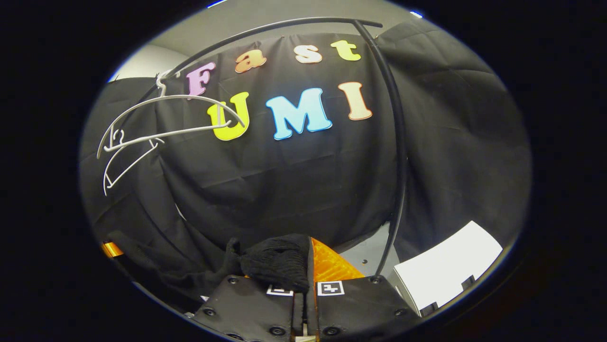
Where along the depth axis is the spot at x=411, y=100, counting from the camera? Reply in plain English.
That's 62.9 cm.
Please estimate how far the spot at x=343, y=243 lies from the spot at x=347, y=271. Reply in plain English.
Roughly 123.0 cm in a straight line.
Give the depth of the spot at x=214, y=185 relative to the camera. Reply in plain English.
I'd estimate 85.3 cm.
